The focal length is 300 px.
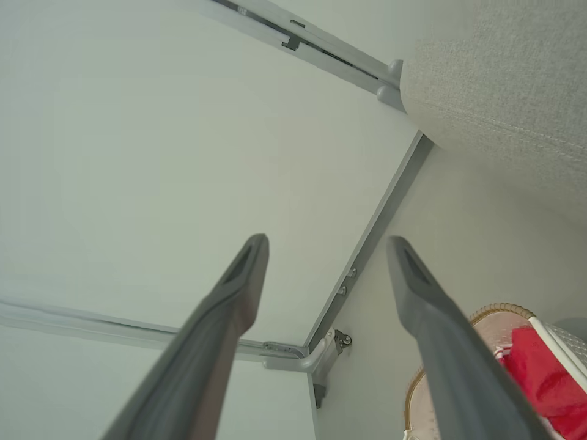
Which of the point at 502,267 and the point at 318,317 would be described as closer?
the point at 502,267

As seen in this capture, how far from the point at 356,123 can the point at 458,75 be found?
0.526 meters

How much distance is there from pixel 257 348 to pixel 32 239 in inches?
30.83

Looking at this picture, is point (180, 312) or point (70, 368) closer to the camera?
point (70, 368)

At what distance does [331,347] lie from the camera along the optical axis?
1012 mm

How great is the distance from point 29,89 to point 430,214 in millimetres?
1030

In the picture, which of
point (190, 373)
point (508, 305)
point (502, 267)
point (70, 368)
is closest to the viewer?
point (190, 373)

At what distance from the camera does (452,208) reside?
2.350ft

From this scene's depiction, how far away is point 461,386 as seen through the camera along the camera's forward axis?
5.9 centimetres

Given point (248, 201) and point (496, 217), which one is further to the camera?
point (248, 201)

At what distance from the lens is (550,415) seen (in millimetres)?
328

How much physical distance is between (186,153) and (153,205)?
18.3 cm

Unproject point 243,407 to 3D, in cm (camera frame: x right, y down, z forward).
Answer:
(-14.7, 55.5, 89.0)

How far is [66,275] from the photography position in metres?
0.952

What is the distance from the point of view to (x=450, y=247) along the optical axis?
0.687 m

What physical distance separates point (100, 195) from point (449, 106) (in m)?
0.876

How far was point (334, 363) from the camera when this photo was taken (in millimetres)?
1069

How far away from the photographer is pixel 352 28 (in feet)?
2.280

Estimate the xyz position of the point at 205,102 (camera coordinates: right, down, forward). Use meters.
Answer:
(-0.216, -0.290, 0.757)

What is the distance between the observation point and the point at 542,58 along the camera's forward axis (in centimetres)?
19.4

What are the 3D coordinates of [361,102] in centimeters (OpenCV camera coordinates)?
(18.1, -30.9, 77.9)

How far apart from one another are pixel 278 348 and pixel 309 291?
28.3cm

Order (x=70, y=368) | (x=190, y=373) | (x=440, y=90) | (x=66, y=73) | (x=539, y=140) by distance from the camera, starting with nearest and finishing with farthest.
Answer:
(x=190, y=373) → (x=539, y=140) → (x=440, y=90) → (x=66, y=73) → (x=70, y=368)
